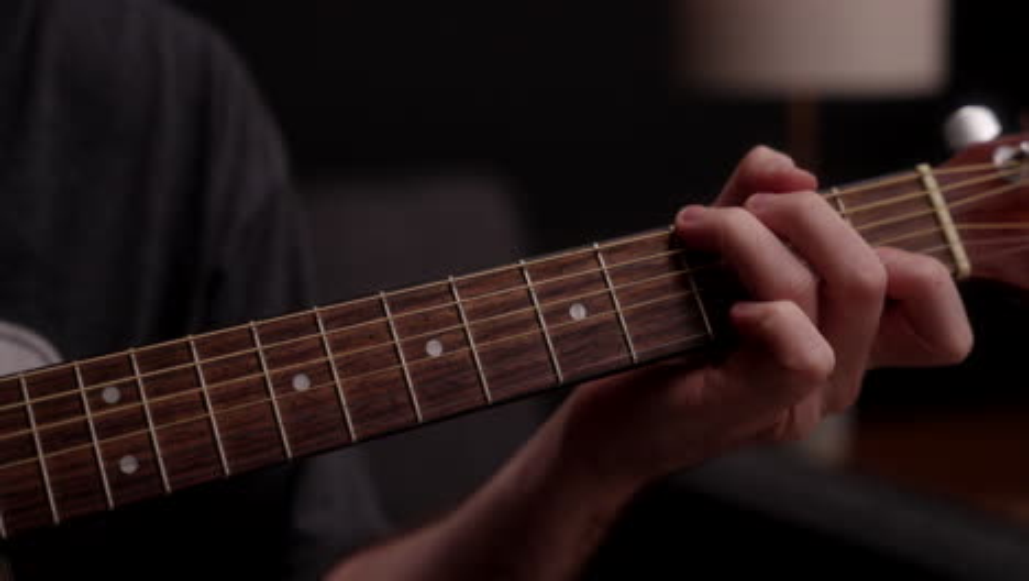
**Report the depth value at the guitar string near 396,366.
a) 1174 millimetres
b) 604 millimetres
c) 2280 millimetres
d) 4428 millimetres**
b

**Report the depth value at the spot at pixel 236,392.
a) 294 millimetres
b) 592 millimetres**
b

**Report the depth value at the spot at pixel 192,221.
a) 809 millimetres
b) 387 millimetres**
a

